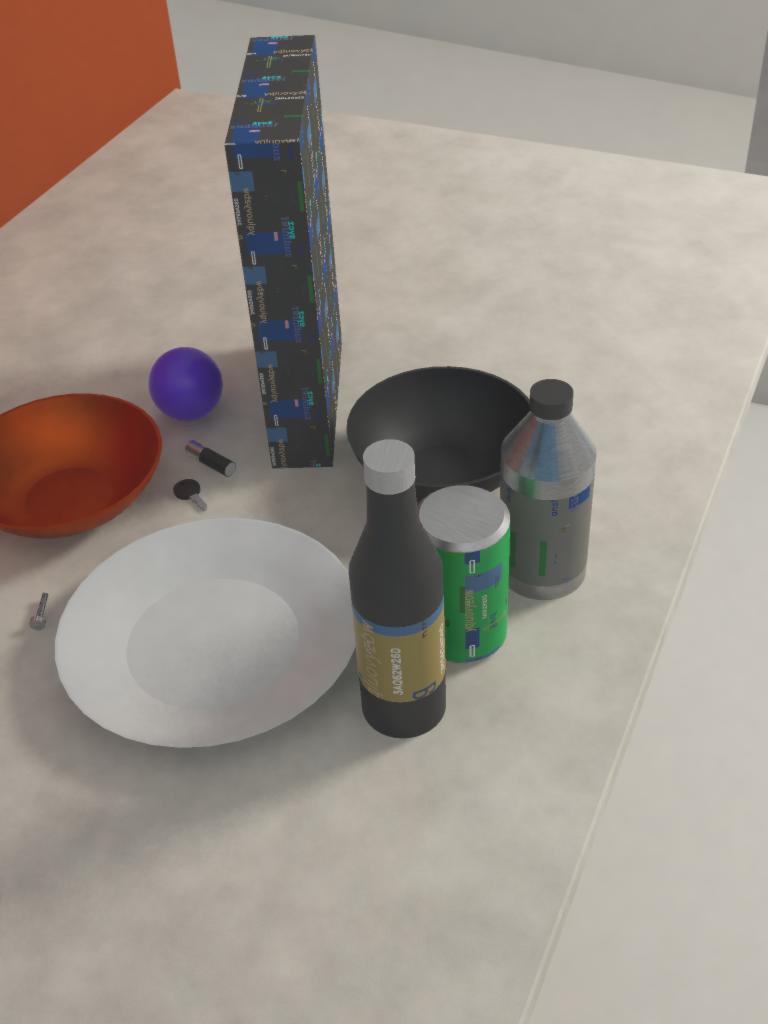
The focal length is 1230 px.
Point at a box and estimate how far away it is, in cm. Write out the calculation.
Pixel: (287, 246)
Endpoints: (265, 37), (303, 467)
Size in the image = sqrt((303 - 265)^2 + (467 - 37)^2) = 432 px
Real size ≈ 35.3 cm
Depth = focal length * real size / size in the image = 1230 * 35.3 / 432 = 100.5 cm
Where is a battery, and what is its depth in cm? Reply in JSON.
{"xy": [210, 458], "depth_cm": 106.3}
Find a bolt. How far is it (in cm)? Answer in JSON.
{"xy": [39, 619], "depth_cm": 93.6}
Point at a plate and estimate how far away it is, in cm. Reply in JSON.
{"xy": [206, 633], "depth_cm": 92.6}
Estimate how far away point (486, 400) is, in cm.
107.1
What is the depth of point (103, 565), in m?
0.96
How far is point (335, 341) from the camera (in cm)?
112.6
